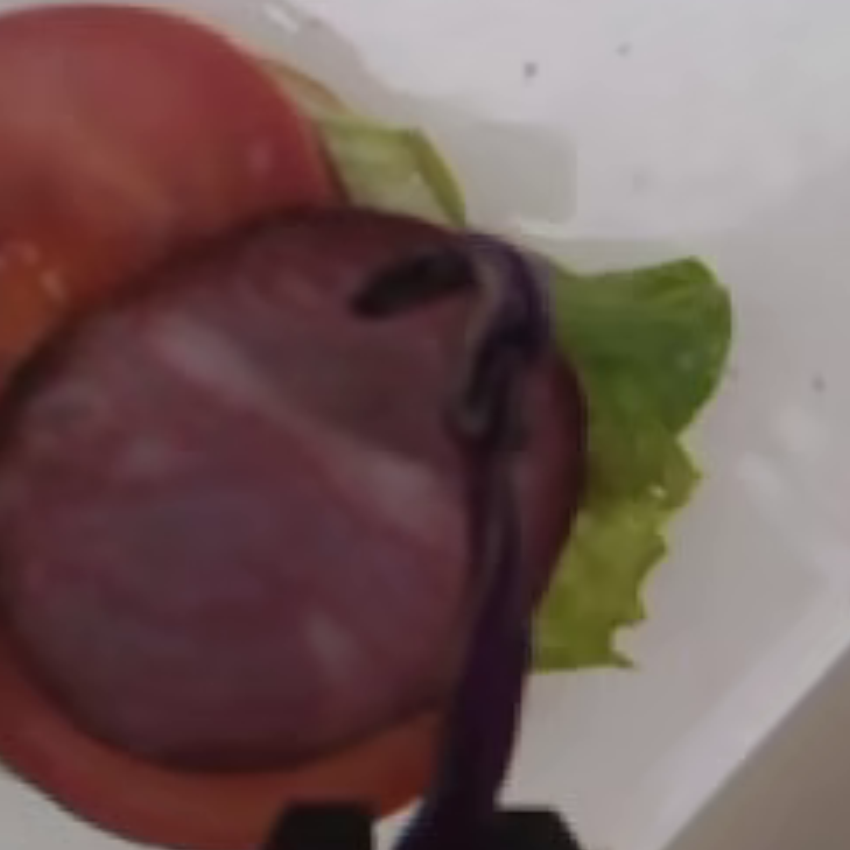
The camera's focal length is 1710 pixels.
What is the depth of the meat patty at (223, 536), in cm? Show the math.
True size ≈ 5.4 cm
Opposite edges: (217, 771), (232, 236)
Apparent size = √((232 - 217)² + (771 - 236)²) = 535 px
Distance from the camera = focal length · true size / apparent size = 1710 · 5.4 / 535 = 17.3 cm
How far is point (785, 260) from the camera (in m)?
0.203
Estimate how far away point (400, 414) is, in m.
0.163
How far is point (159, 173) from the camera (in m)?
0.159
